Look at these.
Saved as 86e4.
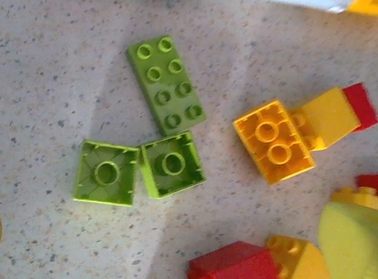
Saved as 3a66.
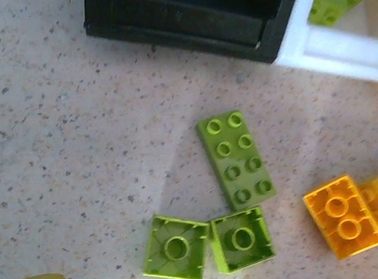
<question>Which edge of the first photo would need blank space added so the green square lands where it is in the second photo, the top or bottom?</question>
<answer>top</answer>
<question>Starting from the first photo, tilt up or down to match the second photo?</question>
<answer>up</answer>
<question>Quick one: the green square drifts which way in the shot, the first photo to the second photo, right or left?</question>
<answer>right</answer>
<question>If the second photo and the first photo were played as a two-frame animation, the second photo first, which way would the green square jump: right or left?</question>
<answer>left</answer>
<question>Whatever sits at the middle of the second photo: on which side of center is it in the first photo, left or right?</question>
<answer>left</answer>
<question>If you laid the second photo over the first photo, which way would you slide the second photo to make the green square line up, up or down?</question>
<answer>up</answer>
